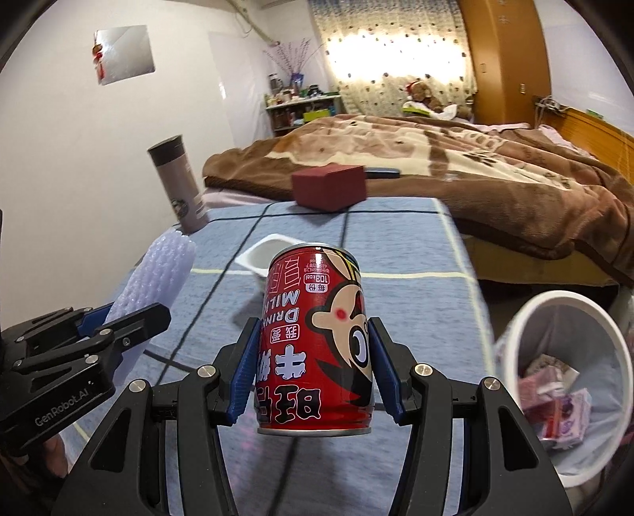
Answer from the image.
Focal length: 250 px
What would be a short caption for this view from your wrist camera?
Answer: Gripper at a red can in a bedroom
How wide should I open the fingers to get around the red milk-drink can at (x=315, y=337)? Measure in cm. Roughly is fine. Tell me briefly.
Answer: About 5 cm, judging by the image.
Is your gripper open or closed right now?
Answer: Partly open, around a can
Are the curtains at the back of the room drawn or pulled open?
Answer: Drawn closed
